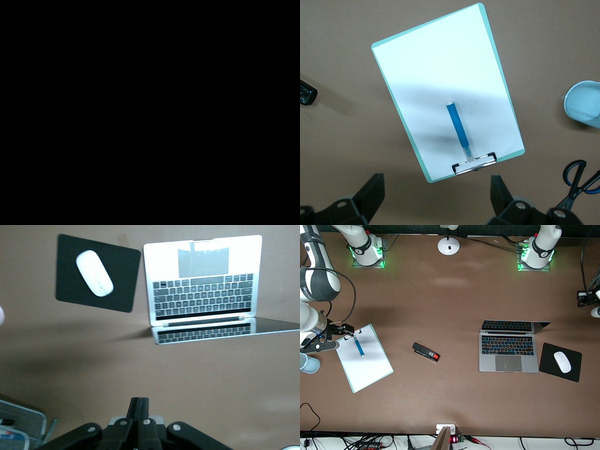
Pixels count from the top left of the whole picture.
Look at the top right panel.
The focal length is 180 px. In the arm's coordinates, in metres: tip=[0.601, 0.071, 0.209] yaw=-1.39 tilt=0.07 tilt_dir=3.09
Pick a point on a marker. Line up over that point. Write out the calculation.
Marker: pixel (458, 128)
Spot straight below the gripper: (446, 123)
Gap right in the image ≈ 0.024 m
Gap up in the image ≈ -0.008 m
Image right, in the arm's axes = (cos(yaw), sin(yaw)) = (cos(-1.39), sin(-1.39)) = (0.180, -0.984)
Image up, in the arm's axes = (-sin(yaw), cos(yaw)) = (0.984, 0.180)
Move = gap right * image right + gap up * image up = 0.024 * (0.180, -0.984) + (-0.008) * (0.984, 0.180) = (-0.004, -0.025) m
New position = tip + move = (0.601, 0.071) + (-0.004, -0.025) = (0.597, 0.046) m
Length of the move = sqrt((-0.004)^2 + (-0.025)^2) = 0.025 m
Lined up before moving (within 0.02 m)? 0.025 >= 0.02, so no
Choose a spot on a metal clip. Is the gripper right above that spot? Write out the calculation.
Metal clip: pixel (475, 162)
Spot straight below the gripper: (446, 123)
Gap right in the image ≈ 0.059 m
Gap up in the image ≈ -0.085 m
Image right, in the arm's axes = (cos(yaw), sin(yaw)) = (cos(-1.39), sin(-1.39)) = (0.180, -0.984)
Image up, in the arm's axes = (-sin(yaw), cos(yaw)) = (0.984, 0.180)
Move = gap right * image right + gap up * image up = 0.059 * (0.180, -0.984) + (-0.085) * (0.984, 0.180) = (-0.073, -0.073) m
New position = tip + move = (0.601, 0.071) + (-0.073, -0.073) = (0.528, -0.002) m
Length of the move = sqrt((-0.073)^2 + (-0.073)^2) = 0.103 m
Lined up (within 0.02 m)? 0.103 >= 0.02, so no
